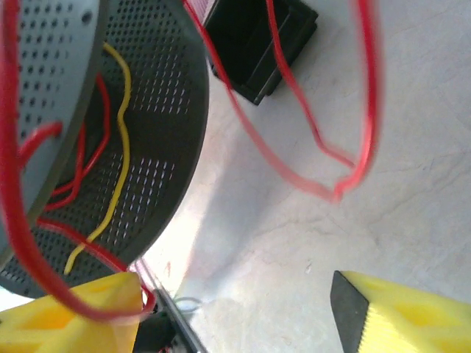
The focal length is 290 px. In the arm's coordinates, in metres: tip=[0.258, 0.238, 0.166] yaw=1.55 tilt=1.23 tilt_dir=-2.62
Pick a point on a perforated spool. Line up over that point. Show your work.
Perforated spool: pixel (152, 32)
Going straight down, the gripper lands at: (454, 302)
Offset right in the picture ~ -0.022 m
Offset up in the picture ~ 0.125 m
Picture right, in the arm's axes = (cos(yaw), sin(yaw)) = (cos(1.55), sin(1.55)) = (0.021, 1.000)
Picture up, in the arm's axes = (-sin(yaw), cos(yaw)) = (-1.000, 0.021)
Move = offset right * picture right + offset up * picture up = -0.022 * (0.021, 1.000) + 0.125 * (-1.000, 0.021) = (-0.125, -0.019) m
Goal = tip + move = (0.258, 0.238) + (-0.125, -0.019) = (0.133, 0.219) m
Length of the move = sqrt((-0.125)**2 + (-0.019)**2) = 0.126 m
Already lined up (within 0.02 m)? 0.126 >= 0.02, so no
